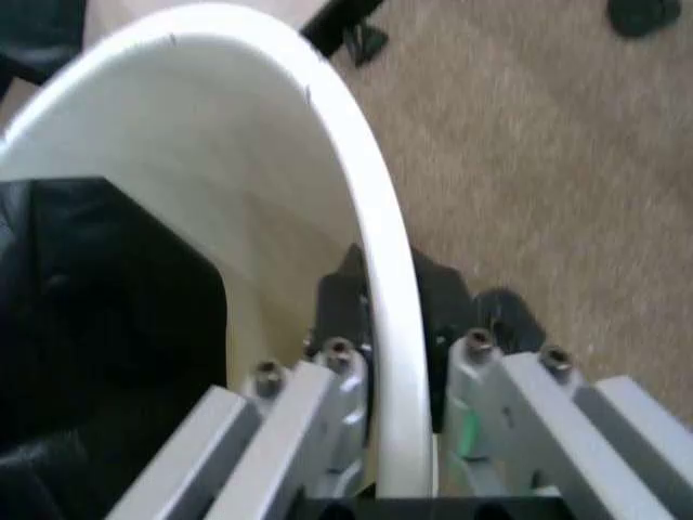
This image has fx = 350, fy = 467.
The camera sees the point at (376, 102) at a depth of 0.422 m.
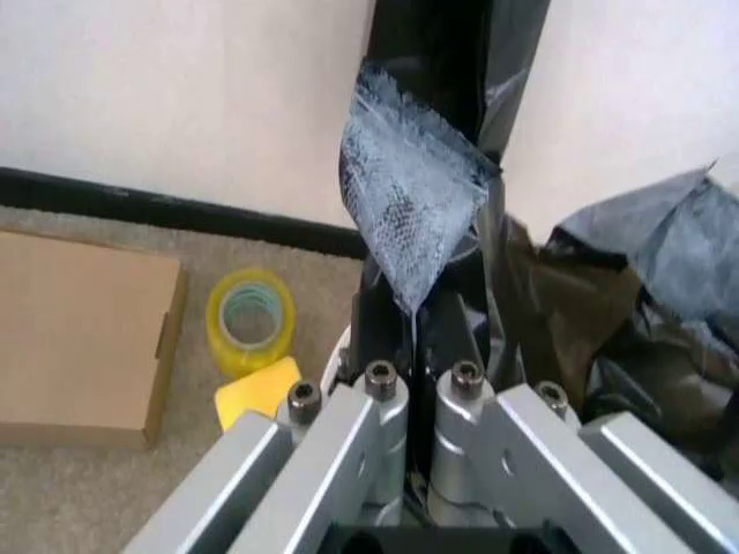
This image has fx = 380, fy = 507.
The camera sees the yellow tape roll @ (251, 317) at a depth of 0.544 m.
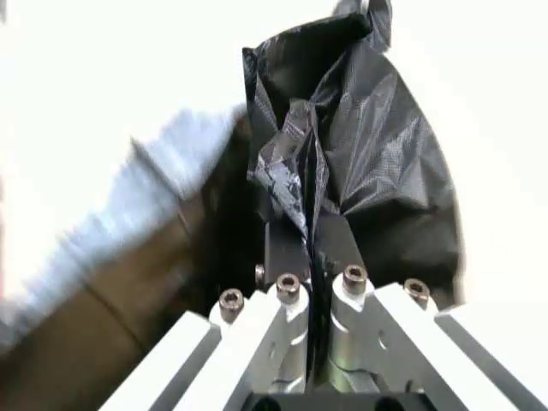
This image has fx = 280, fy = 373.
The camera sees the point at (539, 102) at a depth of 0.254 m.
